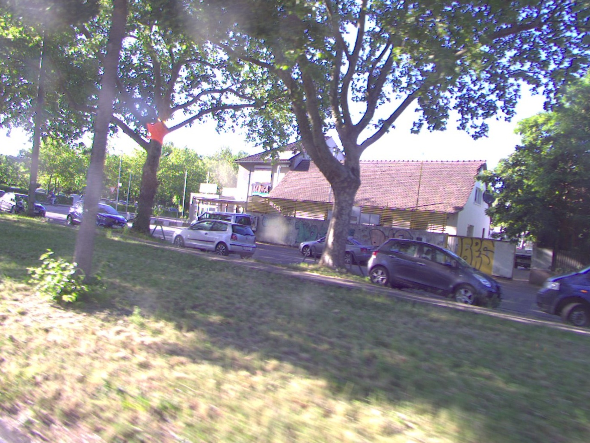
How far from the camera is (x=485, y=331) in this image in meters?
6.26

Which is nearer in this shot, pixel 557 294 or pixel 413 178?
pixel 557 294

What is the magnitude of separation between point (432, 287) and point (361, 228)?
50.9 feet

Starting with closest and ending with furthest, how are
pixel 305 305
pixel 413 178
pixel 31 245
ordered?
pixel 305 305 → pixel 31 245 → pixel 413 178

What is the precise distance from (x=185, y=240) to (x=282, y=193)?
54.7 ft

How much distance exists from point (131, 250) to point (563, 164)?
18.3 metres

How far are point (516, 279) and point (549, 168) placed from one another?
24.5 feet

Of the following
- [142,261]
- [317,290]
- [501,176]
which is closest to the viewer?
[317,290]

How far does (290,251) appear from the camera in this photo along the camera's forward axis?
28.4 meters

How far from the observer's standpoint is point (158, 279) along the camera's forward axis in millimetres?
8417

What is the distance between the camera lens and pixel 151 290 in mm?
7276

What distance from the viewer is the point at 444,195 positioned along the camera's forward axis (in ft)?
85.5

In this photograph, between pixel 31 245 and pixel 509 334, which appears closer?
pixel 509 334

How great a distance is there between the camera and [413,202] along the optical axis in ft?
87.6

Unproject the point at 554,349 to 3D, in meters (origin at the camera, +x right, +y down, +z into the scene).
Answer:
(3.54, 1.68, 5.48)

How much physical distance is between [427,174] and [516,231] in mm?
10352

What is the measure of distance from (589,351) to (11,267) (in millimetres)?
9457

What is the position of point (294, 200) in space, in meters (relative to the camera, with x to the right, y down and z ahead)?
(0.01, -1.54, 32.44)

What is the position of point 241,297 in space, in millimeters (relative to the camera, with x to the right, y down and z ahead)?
(-916, 1277, 7428)

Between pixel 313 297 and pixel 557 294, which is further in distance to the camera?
pixel 557 294

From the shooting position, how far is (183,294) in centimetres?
713

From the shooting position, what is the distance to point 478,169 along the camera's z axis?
26.5m

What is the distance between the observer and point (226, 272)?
10086 mm
